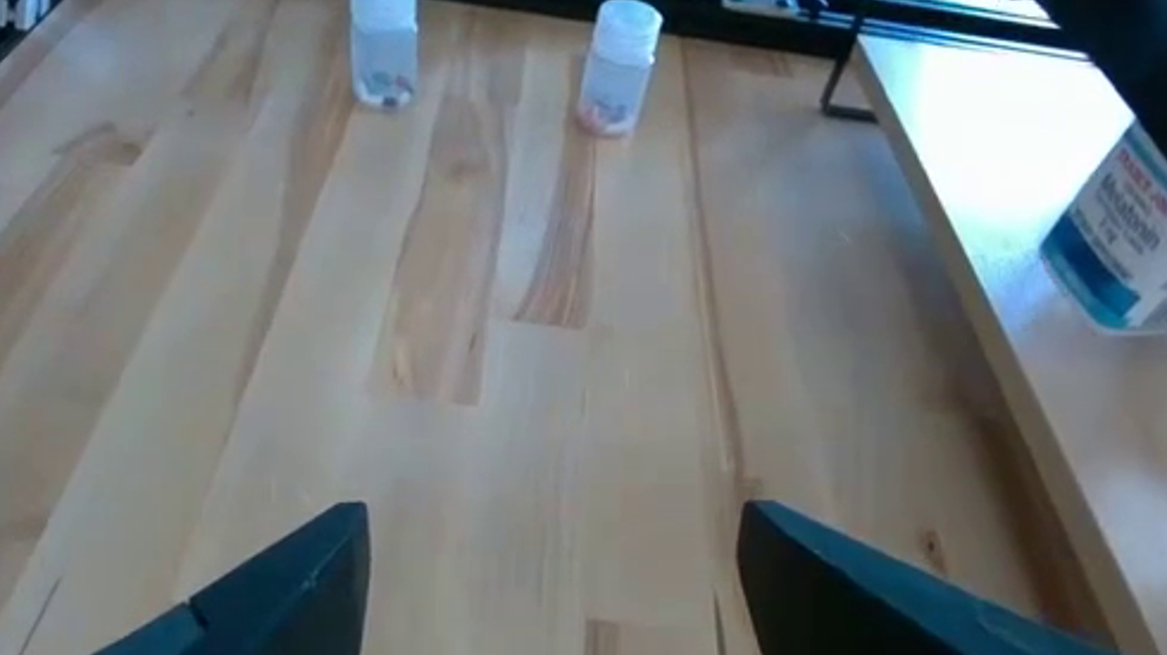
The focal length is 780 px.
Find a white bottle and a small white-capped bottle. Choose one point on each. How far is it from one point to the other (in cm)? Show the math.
White bottle: at (625, 44), depth ≈ 38.8 cm
Small white-capped bottle: at (387, 32), depth ≈ 38.5 cm
Gap across the image ≈ 11.9 cm
Depth gap = 38.8 - 38.5 = 0.3 cm
Total distance = √(gap across the image² + depth gap²) = √(11.9² + 0.3²) = 11.9 cm
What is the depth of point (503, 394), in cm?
30.3
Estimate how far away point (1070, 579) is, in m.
0.273
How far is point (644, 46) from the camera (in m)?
0.390
